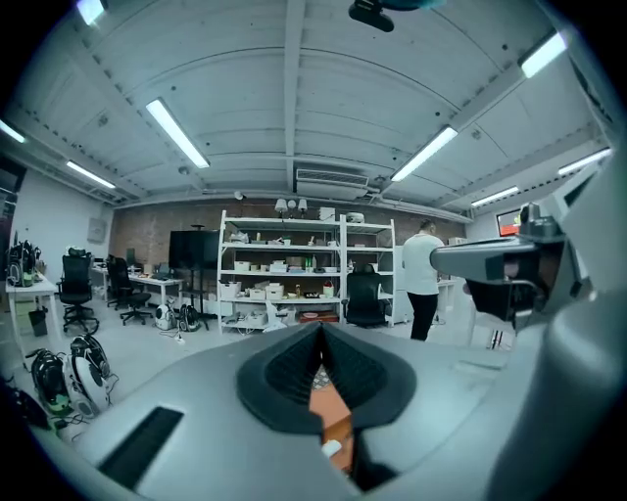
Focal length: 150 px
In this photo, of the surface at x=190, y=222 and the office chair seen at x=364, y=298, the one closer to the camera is the office chair seen at x=364, y=298.
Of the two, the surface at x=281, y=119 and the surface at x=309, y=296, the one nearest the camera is the surface at x=281, y=119.
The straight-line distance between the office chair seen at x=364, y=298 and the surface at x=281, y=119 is 2.76 m.
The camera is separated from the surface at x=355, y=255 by 3.04 m.
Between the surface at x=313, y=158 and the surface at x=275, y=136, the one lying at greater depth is the surface at x=313, y=158.
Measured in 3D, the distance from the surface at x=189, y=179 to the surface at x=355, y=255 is 3.85 m.
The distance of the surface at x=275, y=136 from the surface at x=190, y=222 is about 2.74 m.
